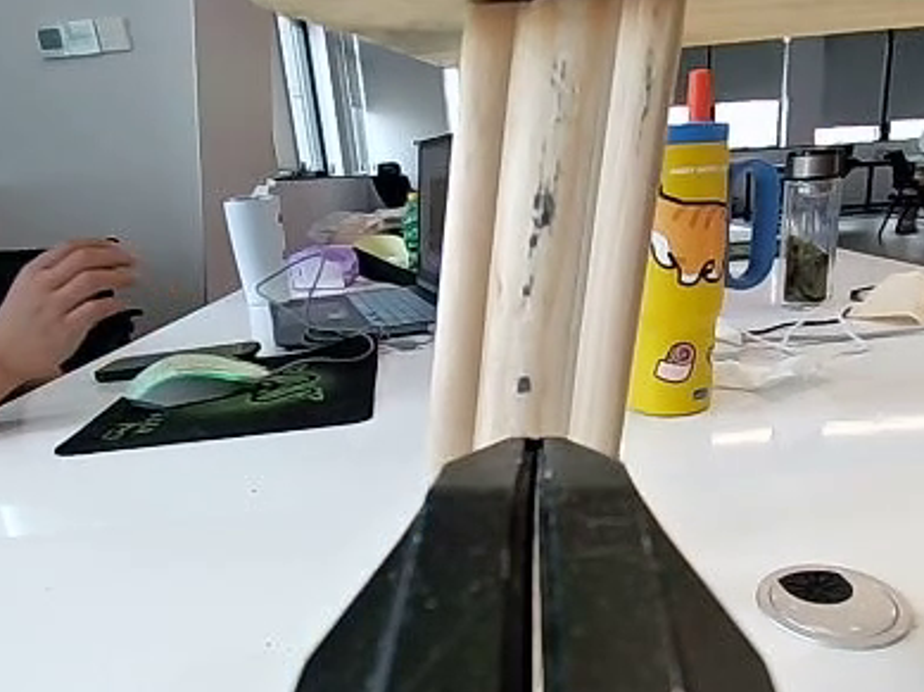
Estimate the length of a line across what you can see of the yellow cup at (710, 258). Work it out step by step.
True span ≈ 18.8 cm
Endpoints: (686, 412), (728, 149)
Apparent span = √((728 − 686)² + (412 − 149)²) = 266 px
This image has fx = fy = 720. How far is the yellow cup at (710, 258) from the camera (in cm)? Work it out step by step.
Depth = focal length × true span / apparent span = 720 × 18.8 / 266 = 50.9 cm
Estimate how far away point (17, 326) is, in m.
0.623
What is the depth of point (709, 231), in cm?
50.7
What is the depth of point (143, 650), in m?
0.303
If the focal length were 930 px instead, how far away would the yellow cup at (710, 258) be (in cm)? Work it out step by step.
Depth = focal length × true span / apparent span = 930 × 18.8 / 266 = 65.7 cm
